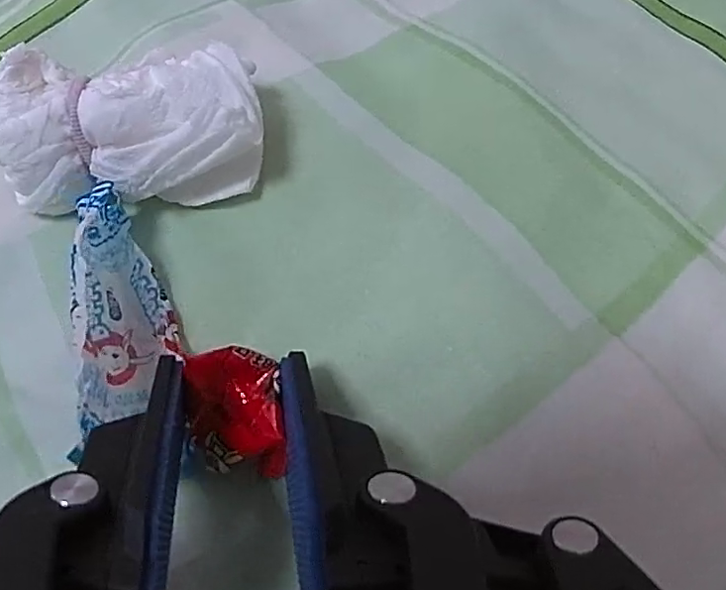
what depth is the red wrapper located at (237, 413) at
The red wrapper located at (237, 413) sits about 0.119 metres away.

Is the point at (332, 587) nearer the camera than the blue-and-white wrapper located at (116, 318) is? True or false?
true

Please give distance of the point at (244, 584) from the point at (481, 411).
My estimate is 0.060 metres.

